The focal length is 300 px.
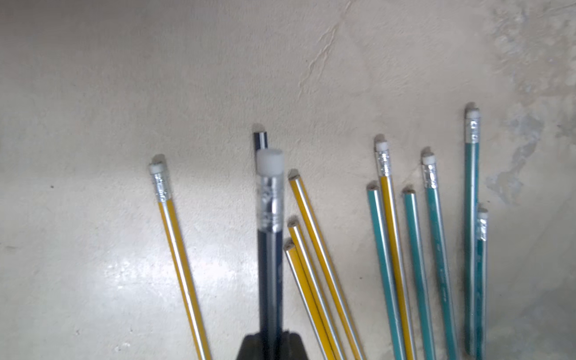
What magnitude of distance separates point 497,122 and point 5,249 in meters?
0.285

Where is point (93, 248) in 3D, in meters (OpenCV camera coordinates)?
(-0.103, 0.034, 0.152)

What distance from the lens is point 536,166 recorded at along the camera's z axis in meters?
0.206

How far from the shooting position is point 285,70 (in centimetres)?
15.7

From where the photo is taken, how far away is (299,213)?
17.3 cm

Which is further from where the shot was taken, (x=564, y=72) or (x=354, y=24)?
(x=564, y=72)

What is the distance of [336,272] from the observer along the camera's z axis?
0.187 m

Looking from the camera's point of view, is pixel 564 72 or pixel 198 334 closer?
pixel 198 334

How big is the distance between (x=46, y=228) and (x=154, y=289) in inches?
2.42

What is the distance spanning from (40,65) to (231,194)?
0.104 meters

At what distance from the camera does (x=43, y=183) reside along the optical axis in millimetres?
142

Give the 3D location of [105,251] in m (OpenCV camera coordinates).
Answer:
(-0.097, 0.035, 0.154)

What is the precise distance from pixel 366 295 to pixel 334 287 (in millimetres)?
26

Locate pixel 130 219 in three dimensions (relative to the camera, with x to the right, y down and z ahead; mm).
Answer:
(-83, 20, 154)

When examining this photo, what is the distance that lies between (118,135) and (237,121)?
0.194ft

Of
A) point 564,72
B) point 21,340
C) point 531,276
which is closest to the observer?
point 21,340

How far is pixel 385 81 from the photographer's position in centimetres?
17.1

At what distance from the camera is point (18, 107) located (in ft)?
0.438

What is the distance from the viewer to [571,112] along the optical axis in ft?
0.670

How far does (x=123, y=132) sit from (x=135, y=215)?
41mm

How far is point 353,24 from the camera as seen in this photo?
0.529ft

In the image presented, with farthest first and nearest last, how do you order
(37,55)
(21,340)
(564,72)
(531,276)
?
(531,276) → (564,72) → (21,340) → (37,55)

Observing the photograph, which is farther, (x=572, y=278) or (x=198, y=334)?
(x=572, y=278)
